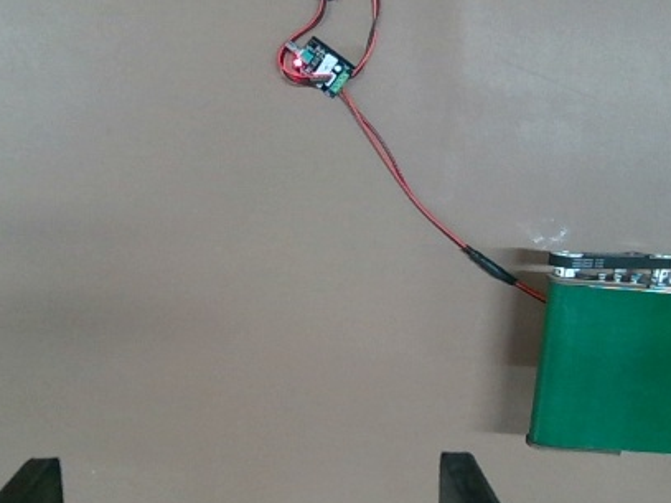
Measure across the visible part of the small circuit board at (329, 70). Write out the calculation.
True size ≈ 4.9 cm
Opposite edges: (302, 50), (345, 83)
Size in pixels = √((345 − 302)² + (83 − 50)²) = 54 px
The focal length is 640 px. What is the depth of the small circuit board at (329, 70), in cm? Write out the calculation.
Depth = focal length × true size / size in pixels = 640 × 4.9 / 54 = 58.1 cm
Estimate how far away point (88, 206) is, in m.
0.61
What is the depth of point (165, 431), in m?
0.65
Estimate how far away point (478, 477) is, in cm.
13.5
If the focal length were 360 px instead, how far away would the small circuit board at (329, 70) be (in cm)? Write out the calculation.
Depth = focal length × true size / size in pixels = 360 × 4.9 / 54 = 32.7 cm
